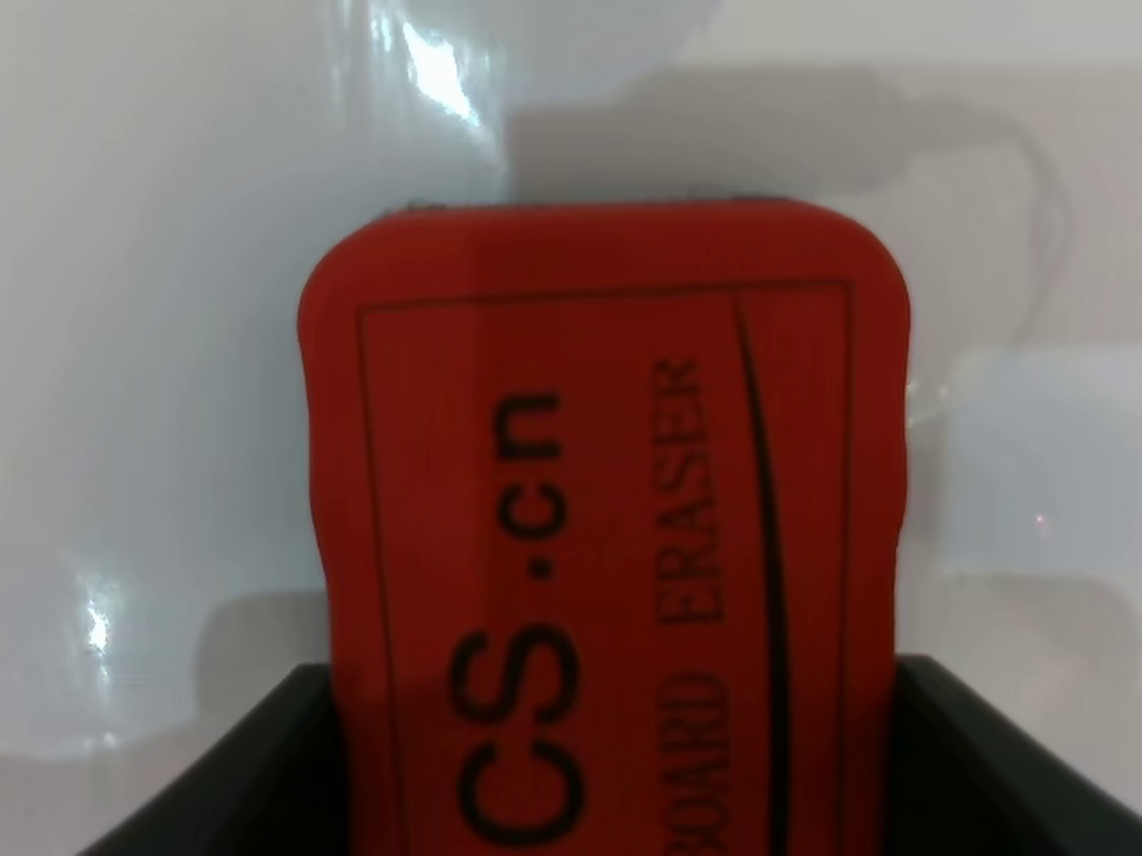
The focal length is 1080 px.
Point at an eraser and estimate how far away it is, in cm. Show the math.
Position in the image: (605, 466)
Edges: (316, 528), (900, 528)
Span in the image = 900 − 316 = 584 px
Real span ≈ 5.7 cm
Distance from the camera = focal length × real span / span in the image = 1080 × 5.7 / 584 = 10.5 cm
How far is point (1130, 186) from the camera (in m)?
0.120
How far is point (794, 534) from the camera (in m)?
0.107
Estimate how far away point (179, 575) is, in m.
0.122
